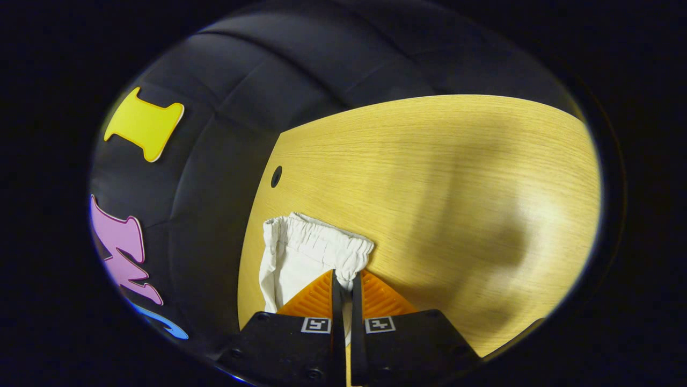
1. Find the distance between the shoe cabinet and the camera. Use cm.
No shoe cabinet visible
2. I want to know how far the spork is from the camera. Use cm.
Not visible
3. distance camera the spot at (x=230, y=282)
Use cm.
40.7 centimeters
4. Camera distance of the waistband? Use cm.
17.2 centimeters
